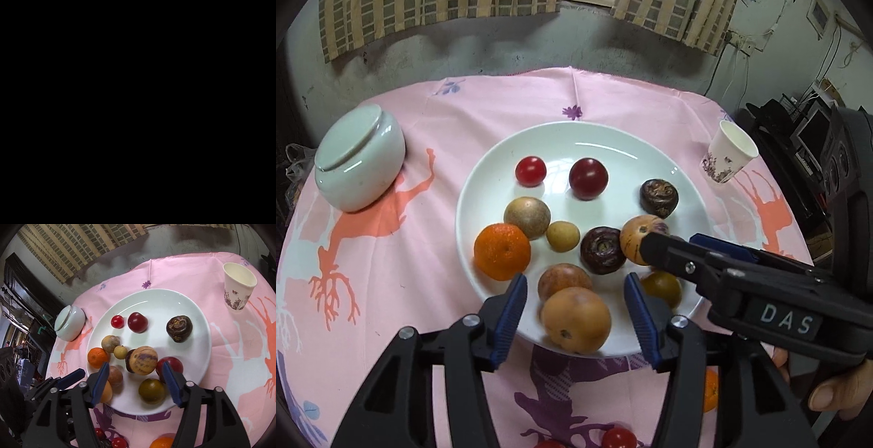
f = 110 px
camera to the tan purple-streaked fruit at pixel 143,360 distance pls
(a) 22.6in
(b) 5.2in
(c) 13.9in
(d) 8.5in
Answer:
(b) 5.2in
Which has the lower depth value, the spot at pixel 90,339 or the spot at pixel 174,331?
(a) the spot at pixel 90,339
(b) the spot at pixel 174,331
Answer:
(b) the spot at pixel 174,331
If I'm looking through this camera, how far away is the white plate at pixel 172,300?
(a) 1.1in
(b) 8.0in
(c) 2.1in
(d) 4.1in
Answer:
(b) 8.0in
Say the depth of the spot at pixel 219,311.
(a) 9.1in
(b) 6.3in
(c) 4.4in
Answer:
(b) 6.3in
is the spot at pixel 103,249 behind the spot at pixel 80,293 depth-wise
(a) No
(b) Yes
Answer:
(a) No
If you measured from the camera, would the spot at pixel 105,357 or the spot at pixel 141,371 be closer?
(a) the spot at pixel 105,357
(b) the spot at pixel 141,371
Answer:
(b) the spot at pixel 141,371
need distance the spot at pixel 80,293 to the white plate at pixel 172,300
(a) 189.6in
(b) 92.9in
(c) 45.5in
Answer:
(c) 45.5in
